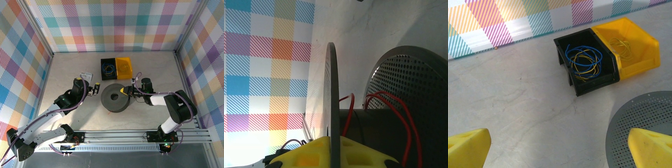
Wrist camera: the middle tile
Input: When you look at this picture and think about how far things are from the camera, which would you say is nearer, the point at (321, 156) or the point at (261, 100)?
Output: point at (321, 156)
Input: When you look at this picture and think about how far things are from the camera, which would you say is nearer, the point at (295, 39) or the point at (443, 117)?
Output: point at (443, 117)
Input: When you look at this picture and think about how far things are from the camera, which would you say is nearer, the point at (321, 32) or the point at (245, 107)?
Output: point at (321, 32)
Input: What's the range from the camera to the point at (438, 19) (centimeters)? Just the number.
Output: 14
